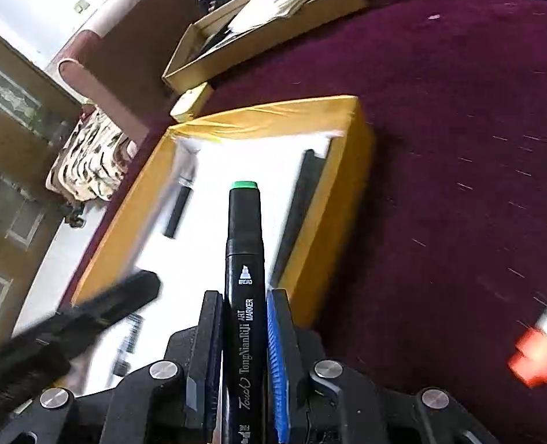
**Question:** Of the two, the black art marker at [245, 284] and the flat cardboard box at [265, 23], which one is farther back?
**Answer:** The more distant is the flat cardboard box.

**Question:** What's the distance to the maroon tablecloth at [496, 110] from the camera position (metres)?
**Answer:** Depth: 0.200 m.

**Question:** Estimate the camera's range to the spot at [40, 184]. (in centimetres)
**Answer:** 275.1 cm or so.

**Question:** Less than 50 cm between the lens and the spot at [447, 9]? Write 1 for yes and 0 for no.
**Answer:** 1

